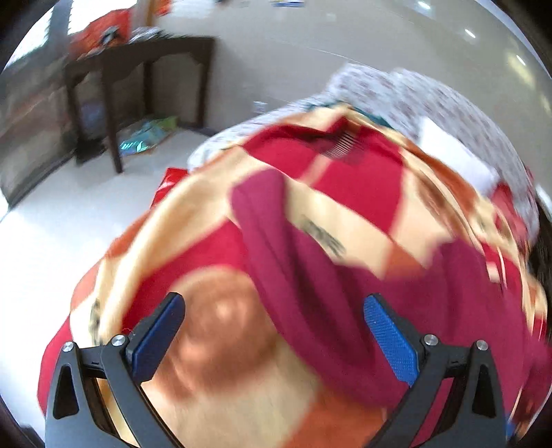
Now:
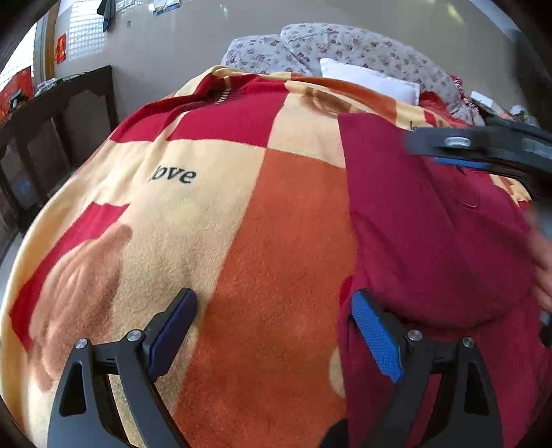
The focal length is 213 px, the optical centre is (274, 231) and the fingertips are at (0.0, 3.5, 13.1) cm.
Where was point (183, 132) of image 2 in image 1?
[326, 185]
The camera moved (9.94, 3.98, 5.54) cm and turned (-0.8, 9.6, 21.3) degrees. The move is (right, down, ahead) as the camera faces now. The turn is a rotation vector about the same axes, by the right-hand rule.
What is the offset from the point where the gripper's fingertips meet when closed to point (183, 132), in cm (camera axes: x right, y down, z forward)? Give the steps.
In image 1: (326, 185)
Lens distortion: too large to triangulate
Depth ≈ 20.5 cm
Right of the camera ≈ -10.3 cm
Down from the camera ≈ -11.2 cm
From the fingertips = (right, down, depth) − fingertips = (-10.3, -11.2, 20.5) − (0.0, 3.5, 13.1) = (-10.3, -14.7, 7.4) cm
Between the fingers? no
